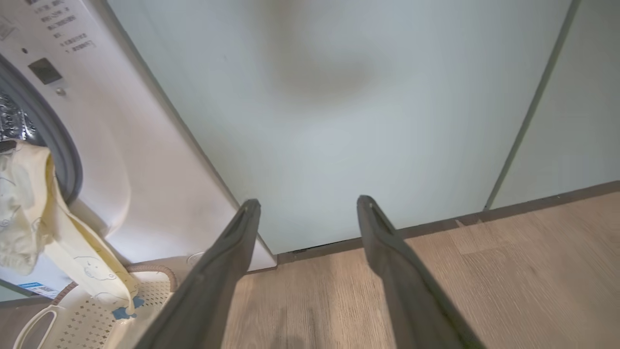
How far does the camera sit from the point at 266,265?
0.510 metres

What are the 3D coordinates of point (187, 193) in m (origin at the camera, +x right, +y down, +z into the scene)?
(-0.176, 0.026, 0.333)

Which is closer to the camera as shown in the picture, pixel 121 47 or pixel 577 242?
pixel 121 47

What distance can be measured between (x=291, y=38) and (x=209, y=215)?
0.935ft

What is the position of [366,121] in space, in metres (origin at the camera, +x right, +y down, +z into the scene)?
(0.067, -0.064, 0.284)

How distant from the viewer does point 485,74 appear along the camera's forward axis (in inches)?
10.11

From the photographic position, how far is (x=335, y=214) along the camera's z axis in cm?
40.6

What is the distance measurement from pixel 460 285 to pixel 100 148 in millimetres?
624

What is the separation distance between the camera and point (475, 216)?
1.763 feet

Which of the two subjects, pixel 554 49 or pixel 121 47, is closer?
pixel 121 47

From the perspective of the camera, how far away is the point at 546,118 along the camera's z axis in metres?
0.309

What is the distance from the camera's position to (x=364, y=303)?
458 millimetres

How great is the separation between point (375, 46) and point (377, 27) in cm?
1.6

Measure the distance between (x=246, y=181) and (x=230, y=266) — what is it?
261mm

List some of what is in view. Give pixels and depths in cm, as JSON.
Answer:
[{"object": "washing machine", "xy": [126, 160], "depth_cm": 28.4}]

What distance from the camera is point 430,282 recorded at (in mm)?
68

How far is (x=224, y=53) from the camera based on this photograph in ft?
0.703

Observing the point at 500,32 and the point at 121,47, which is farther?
the point at 500,32
